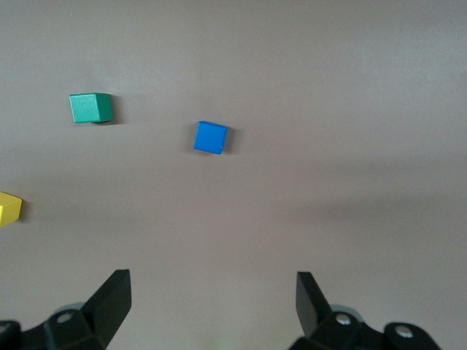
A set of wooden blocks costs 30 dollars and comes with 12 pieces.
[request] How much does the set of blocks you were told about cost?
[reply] The set of blocks costs 30 dollars.
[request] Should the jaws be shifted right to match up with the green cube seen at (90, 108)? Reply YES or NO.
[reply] NO
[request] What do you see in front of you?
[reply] I see a plain grey surface with a teal block, a blue block and part of a yellow block on it, and two black gripper fingers at the bottom.
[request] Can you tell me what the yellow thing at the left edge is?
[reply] It looks like a yellow block that is partly cut off by the edge of the picture.
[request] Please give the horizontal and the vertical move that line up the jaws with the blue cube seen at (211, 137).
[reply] left 2.8 centimetres; up 8.8 centimetres
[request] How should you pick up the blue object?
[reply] I should line my fingers up with two opposite flat sides, close them gently and lift straight up.
